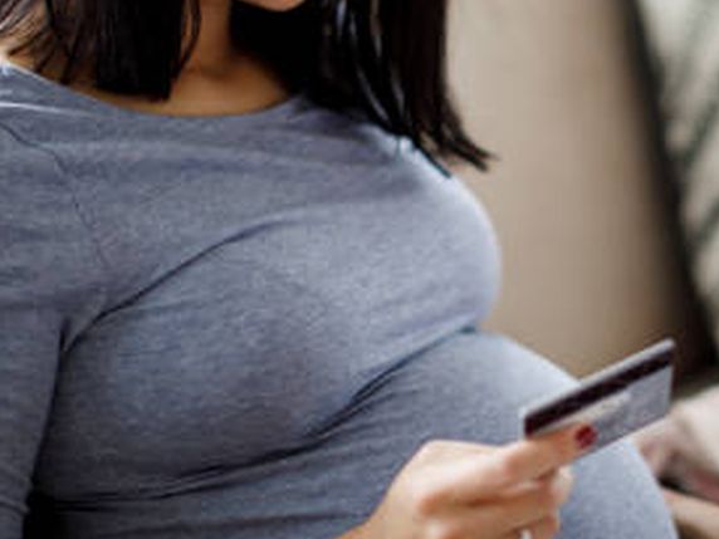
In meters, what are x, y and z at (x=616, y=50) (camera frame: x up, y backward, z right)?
(0.23, -1.88, 0.26)

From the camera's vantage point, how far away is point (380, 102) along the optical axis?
1.36 metres

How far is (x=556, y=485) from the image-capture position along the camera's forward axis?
97 cm

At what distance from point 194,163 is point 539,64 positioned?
2.30 feet

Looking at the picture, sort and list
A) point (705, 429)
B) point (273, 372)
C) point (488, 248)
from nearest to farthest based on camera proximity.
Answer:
point (273, 372), point (488, 248), point (705, 429)

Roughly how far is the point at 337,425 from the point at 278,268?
4.4 inches

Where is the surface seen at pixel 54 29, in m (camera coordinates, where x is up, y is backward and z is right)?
(0.15, -1.15, -0.19)

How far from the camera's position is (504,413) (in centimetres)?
122

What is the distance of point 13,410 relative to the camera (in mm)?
1040

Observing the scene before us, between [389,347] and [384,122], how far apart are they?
222 millimetres

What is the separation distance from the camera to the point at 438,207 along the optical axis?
1299mm

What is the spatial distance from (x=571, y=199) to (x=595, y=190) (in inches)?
1.5

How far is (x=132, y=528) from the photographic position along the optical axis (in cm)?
113

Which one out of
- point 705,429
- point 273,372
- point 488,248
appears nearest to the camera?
point 273,372

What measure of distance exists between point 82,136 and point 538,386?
363mm

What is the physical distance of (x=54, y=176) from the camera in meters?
1.08

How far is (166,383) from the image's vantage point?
3.57ft

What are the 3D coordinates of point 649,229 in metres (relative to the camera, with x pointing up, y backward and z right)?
(0.04, -1.88, 0.30)

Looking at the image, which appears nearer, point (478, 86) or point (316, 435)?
point (316, 435)

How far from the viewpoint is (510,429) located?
1217mm

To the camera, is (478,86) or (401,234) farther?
(478,86)

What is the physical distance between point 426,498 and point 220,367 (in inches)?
7.0

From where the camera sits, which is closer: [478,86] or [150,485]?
[150,485]
